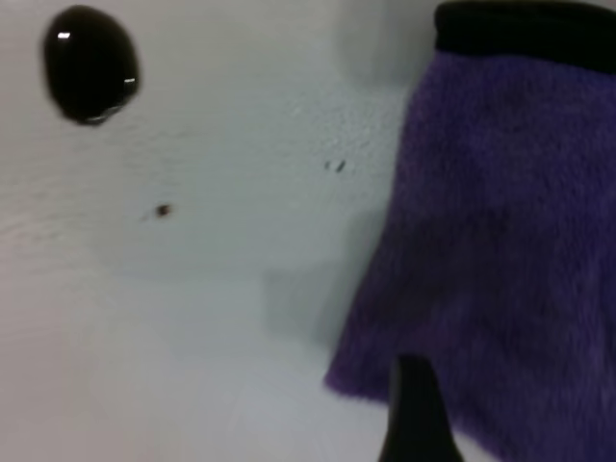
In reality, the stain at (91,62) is 3.0 centimetres wide.
